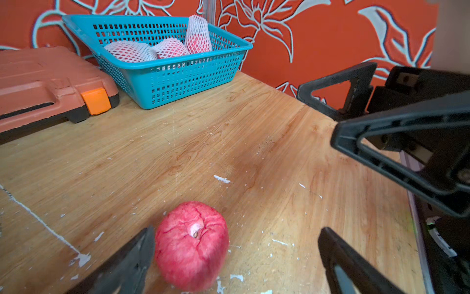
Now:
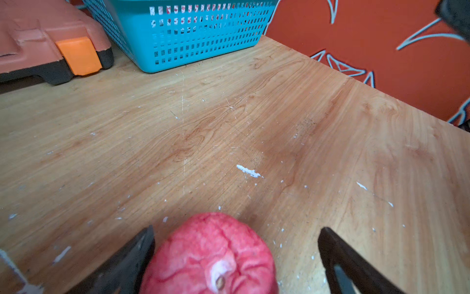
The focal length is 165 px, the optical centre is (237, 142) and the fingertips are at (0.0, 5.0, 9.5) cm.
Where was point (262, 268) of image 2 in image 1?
[217, 225]
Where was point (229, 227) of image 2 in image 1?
[200, 207]
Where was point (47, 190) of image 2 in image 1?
[83, 198]
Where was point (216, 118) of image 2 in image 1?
[199, 142]
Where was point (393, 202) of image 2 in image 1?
[322, 195]
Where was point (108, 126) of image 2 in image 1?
[119, 152]
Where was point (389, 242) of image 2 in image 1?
[314, 220]
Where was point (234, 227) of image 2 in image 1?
[203, 207]
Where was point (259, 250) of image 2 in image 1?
[216, 217]
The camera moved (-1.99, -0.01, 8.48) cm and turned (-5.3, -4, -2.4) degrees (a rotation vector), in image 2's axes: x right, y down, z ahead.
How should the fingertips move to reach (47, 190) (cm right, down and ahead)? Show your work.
Match in image 1: (83, 198)
Lens distortion: small
Corrected for the turn = (83, 198) rotated by (5.3, 4, 2.4) degrees = (105, 173)
Parallax in x = 105 - 47 = 58 px
Pixels from centre = 105 - 237 = -132 px
Depth = (focal length * move right - pixels from centre * move ahead) / parallax = (165 * (-1.99) - (-132) * 8.48) / 58 = (-328.35 - (-1119.36)) / 58 = 791.01 / 58 = 13.6 cm
Right of the camera: about -15.7 cm
Down from the camera: about 3.8 cm
From the fingertips = (right, down, depth) - fingertips = (-15.7, 3.8, 13.6) - (0.0, 5.0, 9.5) = (-15.7, -1.2, 4.1) cm
Between the fingers? no
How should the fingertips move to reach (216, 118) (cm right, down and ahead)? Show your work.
Match in image 1: (199, 142)
Lens distortion: small
Corrected for the turn = (199, 142) rotated by (5.3, 4, 2.4) degrees = (211, 125)
Parallax in y = 125 - 118 = 7 px, too small to triangulate
Estimated depth: about 22.6 cm
Right of the camera: about -3.0 cm
Down from the camera: about -3.0 cm
From the fingertips = (right, down, depth) - fingertips = (-3.0, -3.0, 22.6) - (0.0, 5.0, 9.5) = (-3.0, -8.0, 13.1) cm
Between the fingers? no
